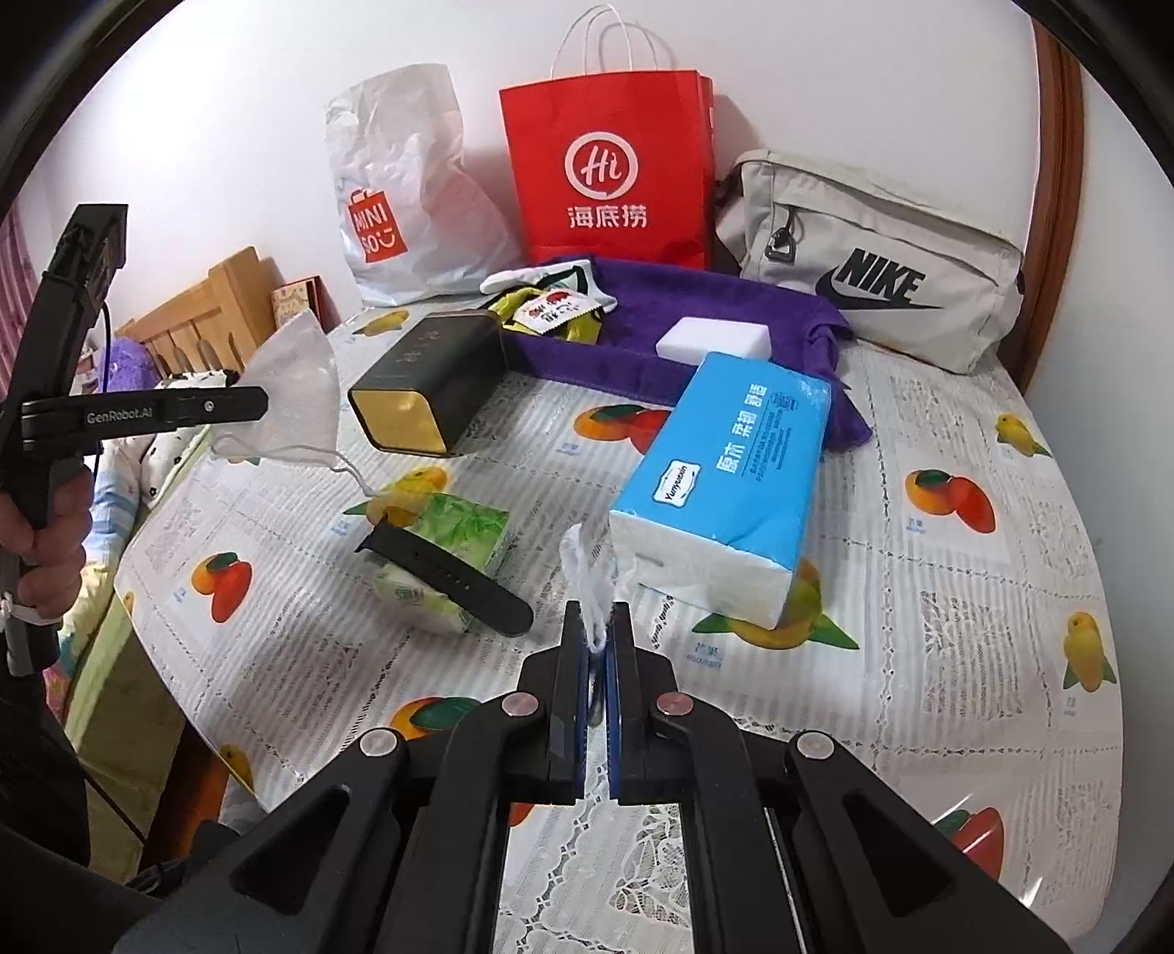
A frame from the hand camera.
The estimated distance from the blue pack located at (x=711, y=518) to the red paper bag located at (x=609, y=153) is 44.1cm.
To fit around the blue pack located at (x=711, y=518), the fingers should spread 8.3cm.
Of the blue pack located at (x=711, y=518) and the red paper bag located at (x=609, y=153), the shallower in depth is the blue pack.
